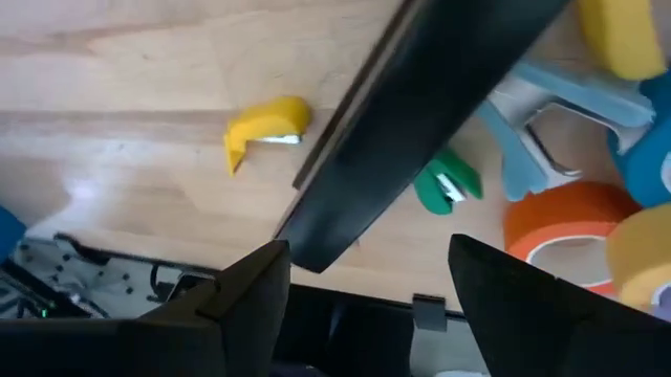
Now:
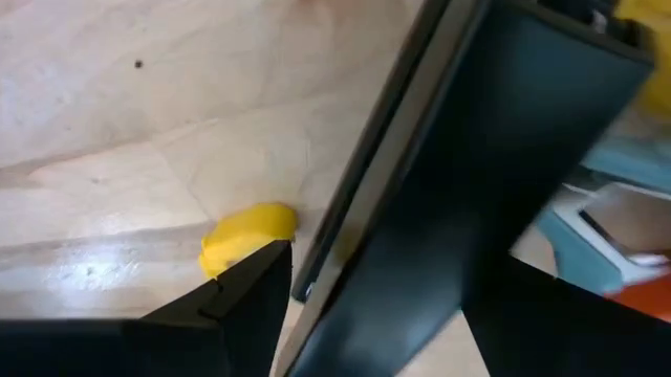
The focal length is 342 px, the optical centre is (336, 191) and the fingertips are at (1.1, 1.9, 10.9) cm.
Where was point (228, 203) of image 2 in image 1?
[254, 94]
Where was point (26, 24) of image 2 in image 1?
out of view
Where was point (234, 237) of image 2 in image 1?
[257, 120]
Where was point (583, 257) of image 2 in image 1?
[521, 162]
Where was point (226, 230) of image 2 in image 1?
[251, 115]
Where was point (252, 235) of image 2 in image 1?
[273, 118]
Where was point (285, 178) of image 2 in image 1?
[308, 76]
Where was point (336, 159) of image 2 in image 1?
[352, 63]
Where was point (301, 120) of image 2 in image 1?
[331, 22]
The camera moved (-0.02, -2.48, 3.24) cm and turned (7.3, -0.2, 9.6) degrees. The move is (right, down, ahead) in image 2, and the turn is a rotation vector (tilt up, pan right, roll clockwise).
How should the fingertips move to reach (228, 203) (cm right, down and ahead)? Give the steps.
In image 1: (254, 94)
Lens distortion: small
Corrected for the turn = (254, 94) rotated by (-7.3, 0.2, -9.6) degrees = (246, 154)
Shift in y = 154 − 203 = -49 px
Pixels from centre = 154 − 191 = -37 px
Depth = (focal length × move down − pixels from centre × move ahead) ÷ shift = (342 × (-2.48) − (-37) × 3.24) ÷ (-49) = (-848.16 − (-119.88)) ÷ (-49) = -728.28 ÷ (-49) = 14.9 cm
Right of the camera = (x − centre x) × depth ÷ focal length = (228 − 336) × 14.9 ÷ 342 = -4.7 cm
Down from the camera = (y − centre y) × depth ÷ focal length = (203 − 191) × 14.9 ÷ 342 = 0.5 cm
Offset = (right, down, depth) − fingertips = (-4.7, 0.5, 14.9) − (1.1, 1.9, 10.9) = (-5.8, -1.4, 4.0) cm
Would closing now pinch that exact spot? no
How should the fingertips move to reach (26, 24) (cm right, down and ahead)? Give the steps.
In image 1: out of view, so can't triangulate
Estimated depth ≈ 10.2 cm
Right of the camera = (x − centre x) × depth ÷ focal length = (26 − 336) × 10.2 ÷ 342 = -9.2 cm
Down from the camera = (y − centre y) × depth ÷ focal length = (24 − 191) × 10.2 ÷ 342 = -5.0 cm
Offset = (right, down, depth) − fingertips = (-9.2, -5.0, 10.2) − (1.1, 1.9, 10.9) = (-10.3, -6.9, -0.7) cm
Would closing now pinch that exact spot? no
